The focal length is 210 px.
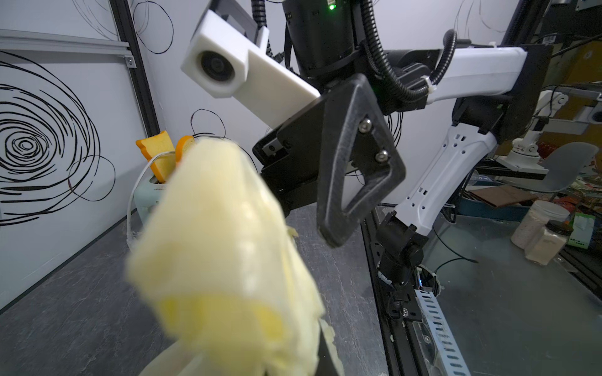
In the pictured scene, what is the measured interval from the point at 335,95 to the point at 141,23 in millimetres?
784

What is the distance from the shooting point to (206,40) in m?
0.111

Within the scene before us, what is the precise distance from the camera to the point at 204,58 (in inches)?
4.87

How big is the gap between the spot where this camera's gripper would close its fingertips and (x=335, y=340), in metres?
0.355

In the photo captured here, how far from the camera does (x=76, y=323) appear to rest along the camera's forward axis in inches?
15.03

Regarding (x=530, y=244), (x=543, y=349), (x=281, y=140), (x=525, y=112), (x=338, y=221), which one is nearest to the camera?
(x=338, y=221)

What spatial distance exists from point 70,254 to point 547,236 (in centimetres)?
119.6

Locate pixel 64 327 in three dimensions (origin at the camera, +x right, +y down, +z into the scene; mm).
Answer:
(-421, 230, 376)

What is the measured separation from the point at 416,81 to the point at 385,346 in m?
0.397

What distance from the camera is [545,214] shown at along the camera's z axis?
21.51 inches

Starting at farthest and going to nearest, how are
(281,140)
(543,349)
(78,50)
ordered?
(78,50) → (543,349) → (281,140)

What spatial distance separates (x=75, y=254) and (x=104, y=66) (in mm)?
472

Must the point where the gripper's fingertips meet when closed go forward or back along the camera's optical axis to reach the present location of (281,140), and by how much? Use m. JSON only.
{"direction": "forward", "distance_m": 0.061}

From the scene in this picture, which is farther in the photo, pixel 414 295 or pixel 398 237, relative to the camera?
pixel 414 295

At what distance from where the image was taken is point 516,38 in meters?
0.494

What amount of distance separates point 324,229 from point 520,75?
40.8 cm

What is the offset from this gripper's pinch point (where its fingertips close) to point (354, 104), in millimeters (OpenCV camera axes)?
(30, -93, 16)

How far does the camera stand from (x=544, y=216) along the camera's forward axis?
1.788 feet

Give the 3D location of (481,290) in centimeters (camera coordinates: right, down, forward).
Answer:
(41.8, 21.4, 47.9)

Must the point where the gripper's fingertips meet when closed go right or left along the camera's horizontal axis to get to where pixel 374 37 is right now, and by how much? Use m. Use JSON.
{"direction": "right", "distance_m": 0.064}

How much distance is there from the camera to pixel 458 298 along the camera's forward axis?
1.509 ft

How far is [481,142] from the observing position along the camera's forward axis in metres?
0.341

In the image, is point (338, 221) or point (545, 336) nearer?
point (338, 221)

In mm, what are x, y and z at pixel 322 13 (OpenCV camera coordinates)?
(19, -131, 166)

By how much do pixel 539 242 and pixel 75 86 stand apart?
1219mm

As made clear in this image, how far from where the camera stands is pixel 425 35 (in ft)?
1.737

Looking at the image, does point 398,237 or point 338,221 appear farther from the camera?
point 398,237
